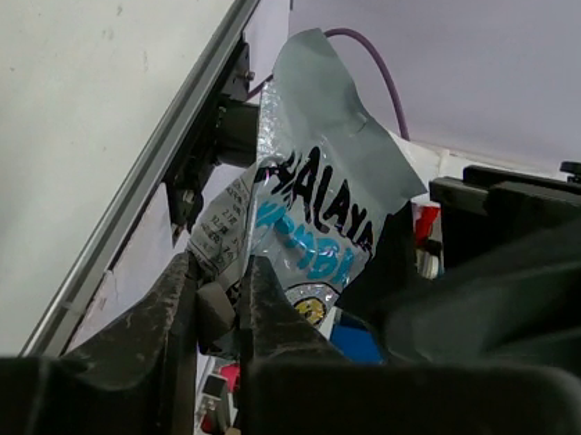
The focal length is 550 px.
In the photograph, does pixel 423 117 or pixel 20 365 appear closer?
pixel 20 365

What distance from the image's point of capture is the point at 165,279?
0.120 metres

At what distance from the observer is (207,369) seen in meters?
0.856

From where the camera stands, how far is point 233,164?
52.2 centimetres

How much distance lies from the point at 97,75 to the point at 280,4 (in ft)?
1.424

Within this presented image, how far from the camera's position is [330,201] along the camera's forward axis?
0.162m

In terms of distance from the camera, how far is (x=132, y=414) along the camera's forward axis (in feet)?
0.186

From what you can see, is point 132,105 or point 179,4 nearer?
point 132,105

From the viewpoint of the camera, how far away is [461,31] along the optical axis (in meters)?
0.687

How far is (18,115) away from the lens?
0.235 metres

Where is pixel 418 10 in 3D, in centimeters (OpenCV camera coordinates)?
(15.6, -25.5, 67.8)

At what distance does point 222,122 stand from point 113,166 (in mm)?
177

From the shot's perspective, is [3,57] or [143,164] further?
[143,164]

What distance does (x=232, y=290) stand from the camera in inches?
5.16

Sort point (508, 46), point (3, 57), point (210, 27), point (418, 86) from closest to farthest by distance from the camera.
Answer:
point (3, 57) < point (210, 27) < point (508, 46) < point (418, 86)

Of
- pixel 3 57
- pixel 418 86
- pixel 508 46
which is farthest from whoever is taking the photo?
pixel 418 86

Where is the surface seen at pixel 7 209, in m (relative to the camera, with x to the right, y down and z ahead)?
(-0.132, -0.003, 0.243)

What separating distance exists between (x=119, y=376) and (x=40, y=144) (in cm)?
22.2

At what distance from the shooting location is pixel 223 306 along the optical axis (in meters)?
0.127

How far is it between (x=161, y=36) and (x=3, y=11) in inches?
6.45

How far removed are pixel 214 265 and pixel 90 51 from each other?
197 millimetres

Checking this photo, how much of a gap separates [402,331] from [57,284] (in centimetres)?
24.0

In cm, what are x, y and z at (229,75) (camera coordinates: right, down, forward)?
(-5.9, -13.6, 51.4)
